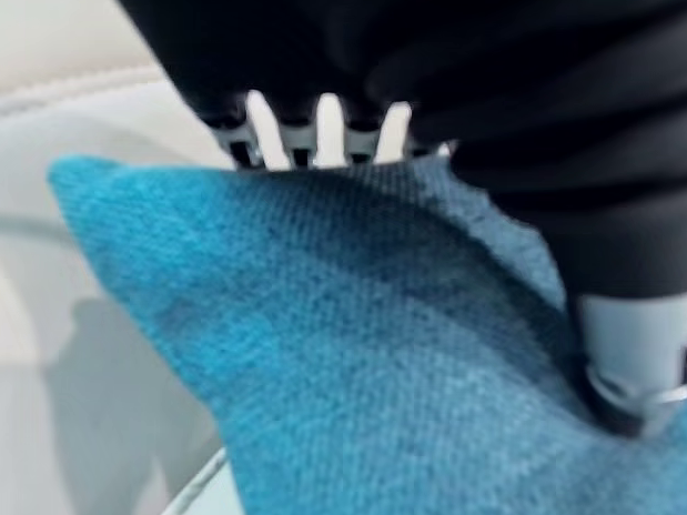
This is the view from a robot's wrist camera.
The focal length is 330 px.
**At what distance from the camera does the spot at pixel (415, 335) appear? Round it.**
about 3 in

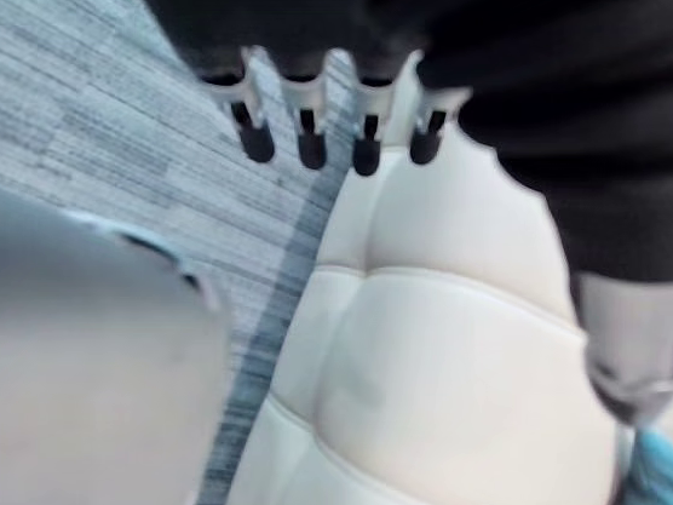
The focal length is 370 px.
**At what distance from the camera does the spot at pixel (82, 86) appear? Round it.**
about 18 in

